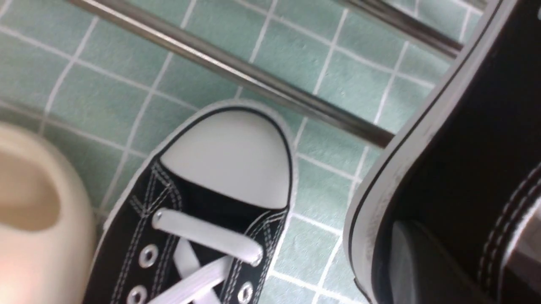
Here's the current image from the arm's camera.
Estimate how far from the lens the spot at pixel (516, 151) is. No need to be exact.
86 mm

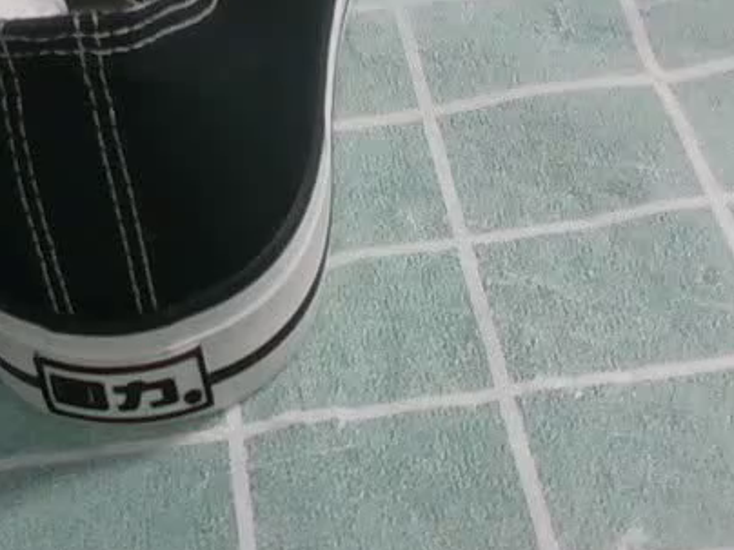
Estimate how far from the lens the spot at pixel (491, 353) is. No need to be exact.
306 mm

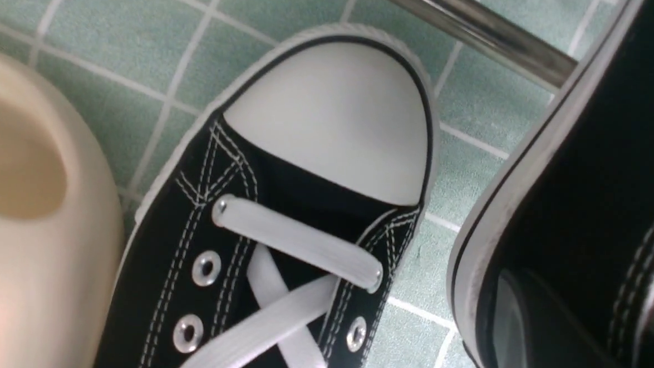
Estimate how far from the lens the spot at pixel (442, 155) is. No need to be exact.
222 mm

